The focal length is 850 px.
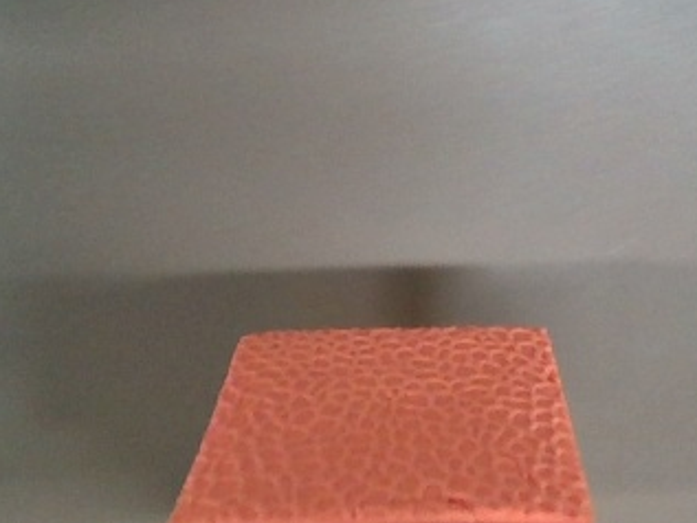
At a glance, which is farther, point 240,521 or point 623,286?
point 623,286

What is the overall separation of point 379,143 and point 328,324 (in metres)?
0.048

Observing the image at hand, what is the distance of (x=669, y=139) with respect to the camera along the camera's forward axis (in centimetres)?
19.7

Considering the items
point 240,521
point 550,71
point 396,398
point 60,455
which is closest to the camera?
point 240,521

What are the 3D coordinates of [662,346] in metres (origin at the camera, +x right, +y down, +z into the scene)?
(0.083, 0.022, 0.218)

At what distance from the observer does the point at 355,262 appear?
21.0 cm

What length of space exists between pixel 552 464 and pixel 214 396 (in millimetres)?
113

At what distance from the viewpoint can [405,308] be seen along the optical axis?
0.704 ft

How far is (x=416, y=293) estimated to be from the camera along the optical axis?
0.213m

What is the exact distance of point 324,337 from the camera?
169 mm

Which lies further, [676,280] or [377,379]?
[676,280]

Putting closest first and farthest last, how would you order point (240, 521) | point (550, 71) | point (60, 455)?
point (240, 521) → point (550, 71) → point (60, 455)

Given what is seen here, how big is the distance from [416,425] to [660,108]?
0.103 metres

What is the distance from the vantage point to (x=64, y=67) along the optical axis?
0.635 ft

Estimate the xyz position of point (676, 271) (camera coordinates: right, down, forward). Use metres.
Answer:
(0.084, 0.003, 0.210)

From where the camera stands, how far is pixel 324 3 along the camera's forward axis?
0.187m

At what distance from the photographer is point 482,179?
202 mm

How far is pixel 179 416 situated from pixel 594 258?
0.371ft

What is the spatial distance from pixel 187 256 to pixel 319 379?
67mm

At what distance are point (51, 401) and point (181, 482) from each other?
0.128 ft

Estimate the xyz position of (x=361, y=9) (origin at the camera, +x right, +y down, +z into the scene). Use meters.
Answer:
(0.003, -0.056, 0.187)

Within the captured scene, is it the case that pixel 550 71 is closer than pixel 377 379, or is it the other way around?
pixel 377 379

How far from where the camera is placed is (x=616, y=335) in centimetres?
21.6
